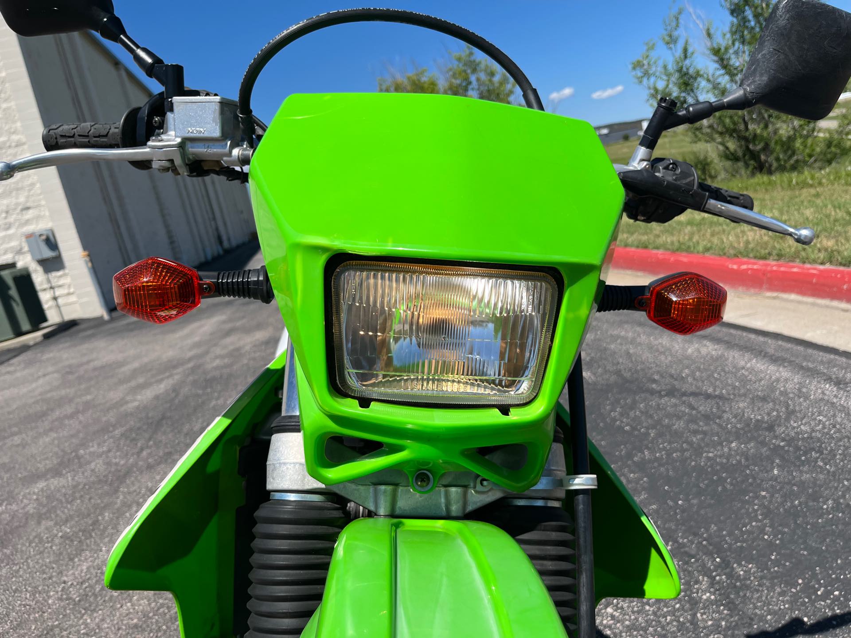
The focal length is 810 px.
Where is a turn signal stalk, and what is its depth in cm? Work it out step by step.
Location: (181, 287)
Endpoints: (112, 291), (271, 284)
Apparent size = √((271 − 112)² + (291 − 284)²) = 159 px
Real size ≈ 14.2 cm
Depth = focal length × real size / apparent size = 810 × 14.2 / 159 = 72.3 cm
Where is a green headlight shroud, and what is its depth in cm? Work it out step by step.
Location: (427, 219)
Endpoints: (427, 97), (437, 481)
Apparent size = √((437 − 427)² + (481 − 97)²) = 384 px
Real size ≈ 29.2 cm
Depth = focal length × real size / apparent size = 810 × 29.2 / 384 = 61.6 cm
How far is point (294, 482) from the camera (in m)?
0.726
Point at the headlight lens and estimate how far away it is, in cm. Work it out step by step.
Location: (442, 332)
Endpoints: (334, 328), (551, 336)
Apparent size = √((551 − 334)² + (336 − 328)²) = 217 px
Real size ≈ 16.5 cm
Depth = focal length × real size / apparent size = 810 × 16.5 / 217 = 61.6 cm
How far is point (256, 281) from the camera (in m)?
0.742
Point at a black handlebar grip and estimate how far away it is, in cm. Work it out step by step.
Location: (82, 136)
Endpoints: (42, 138), (120, 134)
Apparent size = √((120 − 42)² + (138 − 134)²) = 78 px
Real size ≈ 8.5 cm
Depth = focal length × real size / apparent size = 810 × 8.5 / 78 = 88.3 cm
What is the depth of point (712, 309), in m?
0.742
